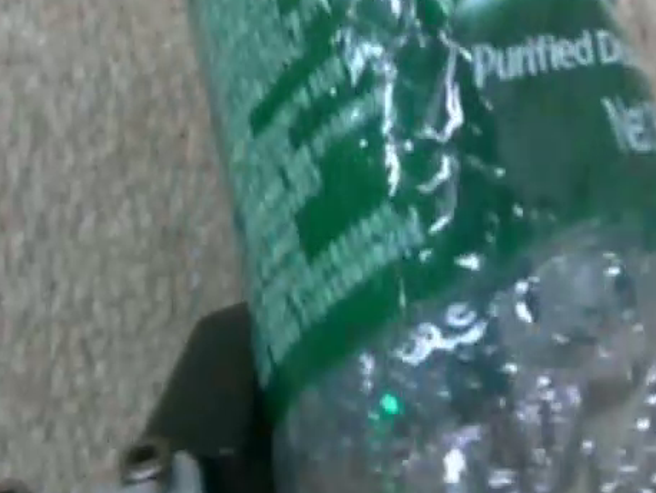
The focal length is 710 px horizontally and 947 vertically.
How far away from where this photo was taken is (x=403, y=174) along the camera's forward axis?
3.19 inches

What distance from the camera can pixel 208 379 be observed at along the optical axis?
10.1cm

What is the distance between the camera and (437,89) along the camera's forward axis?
0.082 meters

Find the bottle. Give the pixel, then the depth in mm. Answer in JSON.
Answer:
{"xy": [421, 135], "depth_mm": 82}

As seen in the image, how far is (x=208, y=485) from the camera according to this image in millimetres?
91

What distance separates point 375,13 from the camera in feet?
0.274
